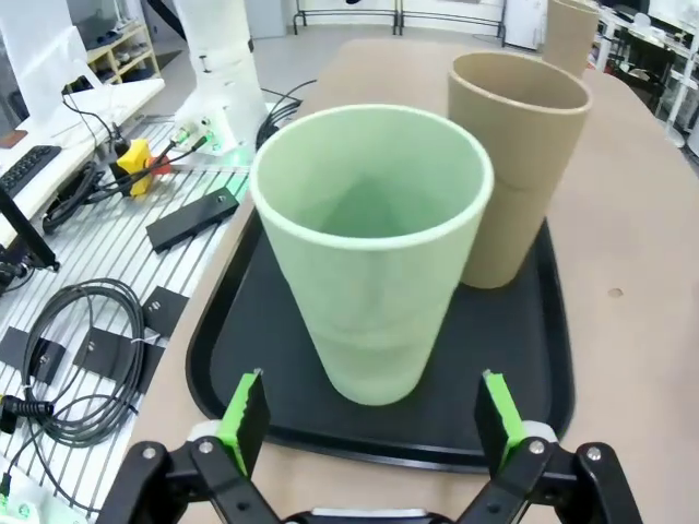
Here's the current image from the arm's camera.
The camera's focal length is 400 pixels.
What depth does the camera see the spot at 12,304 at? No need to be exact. 50 centimeters
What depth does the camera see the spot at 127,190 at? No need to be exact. 63 centimeters
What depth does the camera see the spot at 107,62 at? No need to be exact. 226 centimeters
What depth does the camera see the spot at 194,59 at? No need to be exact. 56 centimeters
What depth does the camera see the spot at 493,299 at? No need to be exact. 28 centimeters
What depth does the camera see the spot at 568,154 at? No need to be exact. 19 centimeters
